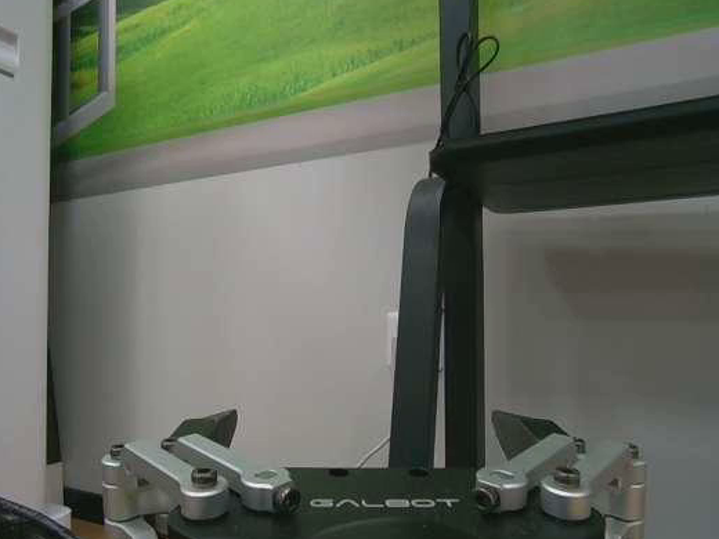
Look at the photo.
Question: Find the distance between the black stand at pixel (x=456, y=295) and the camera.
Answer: 67.5 cm

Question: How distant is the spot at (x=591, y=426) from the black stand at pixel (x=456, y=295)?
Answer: 25.8 cm

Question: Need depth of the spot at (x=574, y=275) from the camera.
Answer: 73.8 cm

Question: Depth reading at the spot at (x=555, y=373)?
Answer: 73.8 cm

